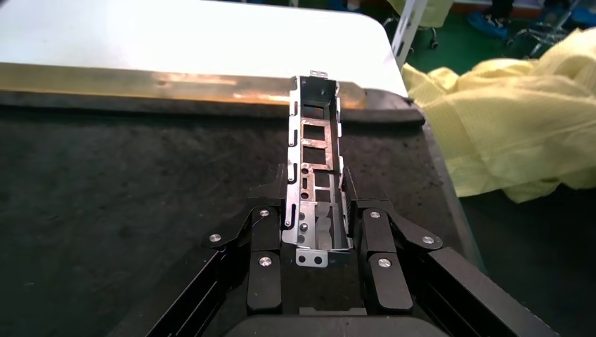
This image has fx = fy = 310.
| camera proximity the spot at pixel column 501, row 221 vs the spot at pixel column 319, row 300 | The spot at pixel column 319, row 300. |
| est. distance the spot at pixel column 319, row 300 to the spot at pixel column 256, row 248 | 14.8 centimetres. |
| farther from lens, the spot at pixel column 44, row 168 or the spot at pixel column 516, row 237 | The spot at pixel column 516, row 237. |
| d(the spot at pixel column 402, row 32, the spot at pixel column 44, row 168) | 47.9 centimetres. |
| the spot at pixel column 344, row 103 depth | 34.3 centimetres. |
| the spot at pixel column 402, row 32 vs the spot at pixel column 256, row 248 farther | The spot at pixel column 402, row 32. |
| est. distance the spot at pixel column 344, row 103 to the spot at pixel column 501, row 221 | 24.8 centimetres. |
